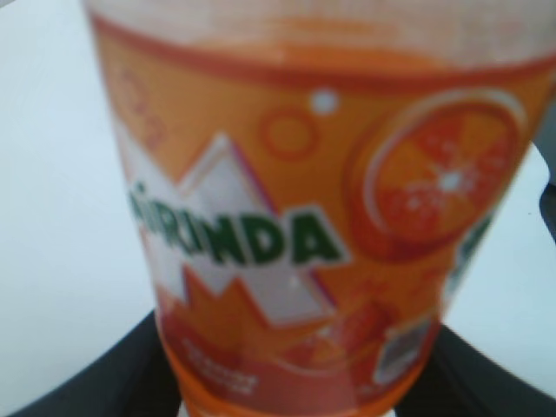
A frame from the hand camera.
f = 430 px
1. Camera-to-point [495, 254] range?
245 millimeters
2. From where this photo was taken, how far away is point [42, 122]?
327 millimeters
3. How far is point [78, 204] to point [495, 254]?
249 millimeters
4. Quick one: depth of point [74, 97]?
354 millimeters
5. What distance separates point [496, 238] from the camera?
253 millimeters
